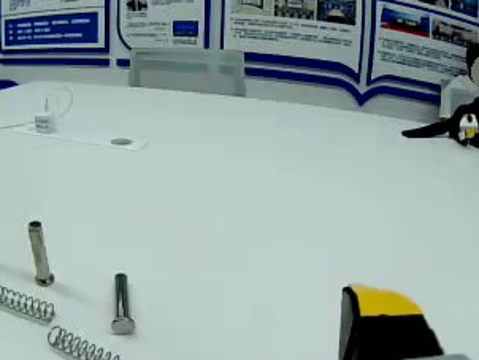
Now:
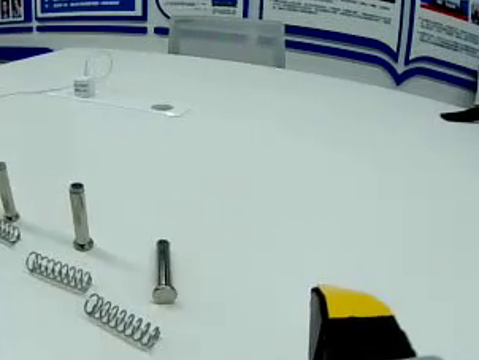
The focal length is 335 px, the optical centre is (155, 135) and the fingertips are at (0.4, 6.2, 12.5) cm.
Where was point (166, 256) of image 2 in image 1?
[124, 289]
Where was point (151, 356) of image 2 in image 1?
out of view
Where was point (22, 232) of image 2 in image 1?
out of view
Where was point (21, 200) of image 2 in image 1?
out of view
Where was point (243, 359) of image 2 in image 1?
out of view
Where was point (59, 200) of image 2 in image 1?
[20, 237]
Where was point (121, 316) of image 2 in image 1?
[83, 346]
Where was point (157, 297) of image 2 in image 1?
[116, 328]
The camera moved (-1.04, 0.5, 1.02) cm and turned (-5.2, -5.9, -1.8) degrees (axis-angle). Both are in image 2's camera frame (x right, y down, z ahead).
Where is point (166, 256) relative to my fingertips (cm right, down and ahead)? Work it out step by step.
In image 1: (124, 289)
Lens distortion: too large to triangulate
Depth ≈ 23.9 cm
Right of the camera ≈ 0.9 cm
Down from the camera ≈ 9.0 cm
Offset = (right, down, depth) - fingertips = (0.9, 9.0, 23.9) - (0.4, 6.2, 12.5) = (0.5, 2.8, 11.4) cm
Between the fingers? no
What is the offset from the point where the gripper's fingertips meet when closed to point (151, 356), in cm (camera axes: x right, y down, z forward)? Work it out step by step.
In image 1: out of view, so can't triangulate
Depth ≈ 17.0 cm
Right of the camera ≈ -0.2 cm
Down from the camera ≈ 13.3 cm
Offset = (right, down, depth) - fingertips = (-0.2, 13.3, 17.0) - (0.4, 6.2, 12.5) = (-0.6, 7.1, 4.5) cm
Between the fingers? no
